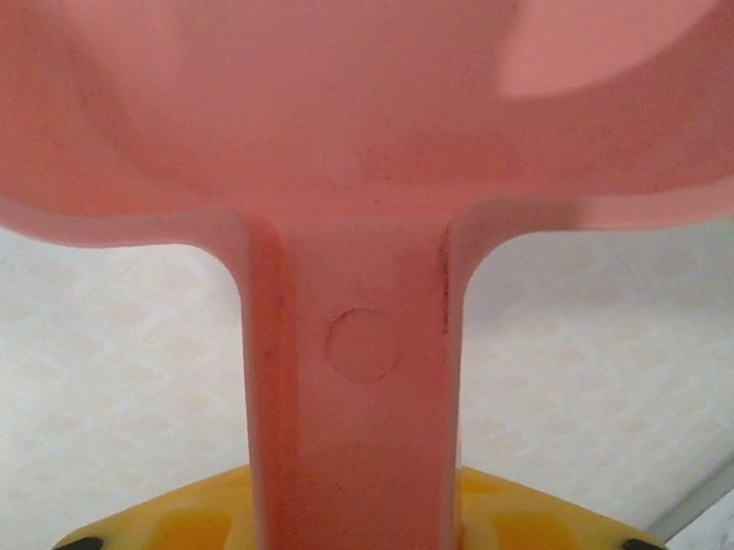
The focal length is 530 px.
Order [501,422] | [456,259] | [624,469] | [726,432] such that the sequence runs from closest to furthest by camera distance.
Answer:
[456,259], [501,422], [726,432], [624,469]

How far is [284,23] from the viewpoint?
10.1 centimetres

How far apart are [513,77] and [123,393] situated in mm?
378

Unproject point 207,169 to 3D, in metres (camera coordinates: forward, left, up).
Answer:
(0.104, 0.032, 0.021)

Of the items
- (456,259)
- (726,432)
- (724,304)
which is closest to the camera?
(456,259)

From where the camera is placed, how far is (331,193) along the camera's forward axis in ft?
0.331

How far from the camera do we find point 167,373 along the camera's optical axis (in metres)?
0.376

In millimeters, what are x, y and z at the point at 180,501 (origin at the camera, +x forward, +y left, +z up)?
(69, 25, -30)

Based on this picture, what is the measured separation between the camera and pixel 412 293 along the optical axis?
0.211ft

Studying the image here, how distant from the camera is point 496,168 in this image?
100mm

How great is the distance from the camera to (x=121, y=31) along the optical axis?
0.101 metres

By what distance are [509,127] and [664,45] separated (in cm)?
3.1

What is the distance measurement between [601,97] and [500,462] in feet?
1.510

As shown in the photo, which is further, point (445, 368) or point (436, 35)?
point (436, 35)

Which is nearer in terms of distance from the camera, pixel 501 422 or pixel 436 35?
pixel 436 35

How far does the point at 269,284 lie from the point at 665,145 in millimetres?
76

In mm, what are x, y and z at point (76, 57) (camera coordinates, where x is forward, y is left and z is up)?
(98, 55, 41)

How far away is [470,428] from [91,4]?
423 mm

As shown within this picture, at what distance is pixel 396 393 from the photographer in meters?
0.065

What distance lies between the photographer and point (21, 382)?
0.370m

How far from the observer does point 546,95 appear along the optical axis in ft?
0.326

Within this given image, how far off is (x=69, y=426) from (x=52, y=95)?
0.395 metres
